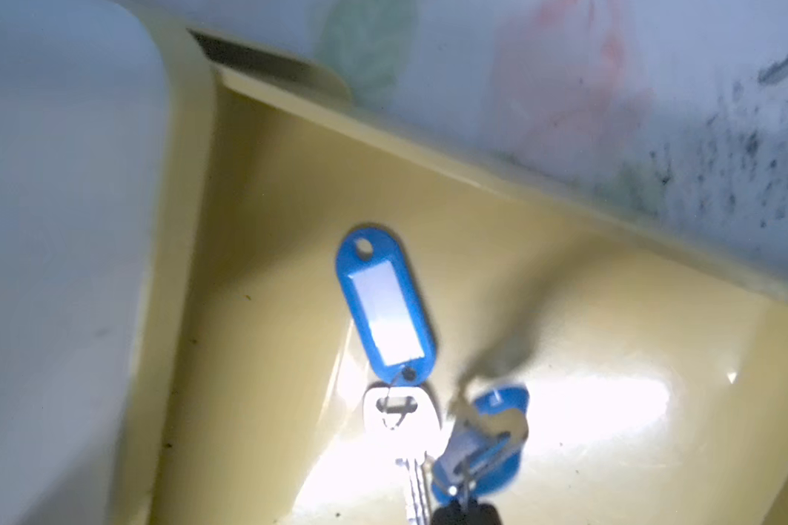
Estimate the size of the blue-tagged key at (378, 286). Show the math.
Physical size ≈ 4.9 cm
Edges: (358, 228), (412, 383)
Size in pixels = √((412 − 358)² + (383 − 228)²) = 164 px
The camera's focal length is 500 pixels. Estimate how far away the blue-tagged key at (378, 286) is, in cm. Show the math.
Distance = focal length × physical size ÷ size in pixels = 500 × 4.9 ÷ 164 = 14.9 cm
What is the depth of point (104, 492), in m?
0.100
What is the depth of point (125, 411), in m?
0.098
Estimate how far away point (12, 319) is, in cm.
7.0
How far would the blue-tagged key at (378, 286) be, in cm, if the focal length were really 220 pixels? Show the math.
Distance = focal length × physical size ÷ size in pixels = 220 × 4.9 ÷ 164 = 6.6 cm
